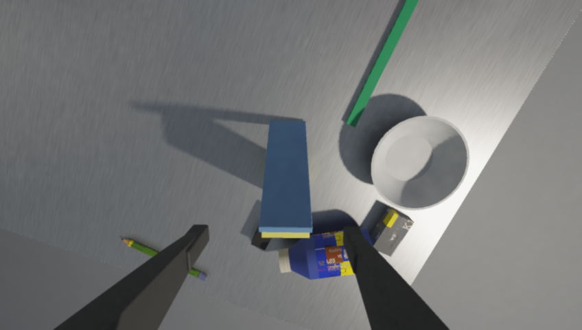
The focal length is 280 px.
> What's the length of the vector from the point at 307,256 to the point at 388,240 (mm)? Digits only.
115
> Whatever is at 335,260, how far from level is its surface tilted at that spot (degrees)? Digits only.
18
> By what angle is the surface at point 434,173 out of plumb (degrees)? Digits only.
52
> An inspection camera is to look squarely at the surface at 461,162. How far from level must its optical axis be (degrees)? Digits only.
21
